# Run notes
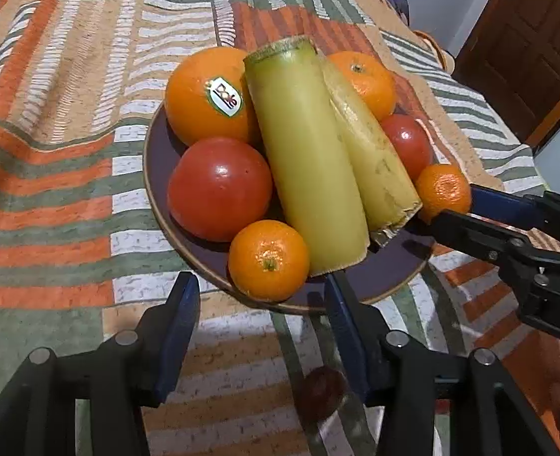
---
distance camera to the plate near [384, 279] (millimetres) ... 155
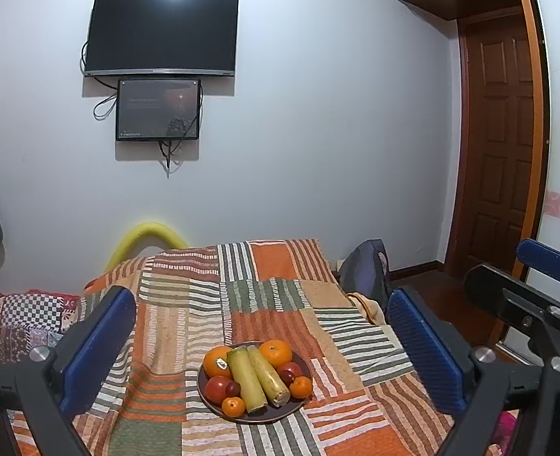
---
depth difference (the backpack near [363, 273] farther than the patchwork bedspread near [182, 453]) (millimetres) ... 1363
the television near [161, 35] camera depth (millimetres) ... 1145
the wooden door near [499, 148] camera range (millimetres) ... 1687
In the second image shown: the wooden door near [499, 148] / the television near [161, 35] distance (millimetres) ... 2175
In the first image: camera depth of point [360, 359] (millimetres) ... 72
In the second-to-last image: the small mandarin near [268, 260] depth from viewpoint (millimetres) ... 119
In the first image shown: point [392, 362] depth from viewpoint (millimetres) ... 69
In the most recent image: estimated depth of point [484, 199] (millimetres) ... 1862
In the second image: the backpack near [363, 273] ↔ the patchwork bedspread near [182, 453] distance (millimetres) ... 1490
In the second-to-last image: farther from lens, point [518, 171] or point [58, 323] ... point [518, 171]
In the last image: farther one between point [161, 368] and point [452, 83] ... point [452, 83]
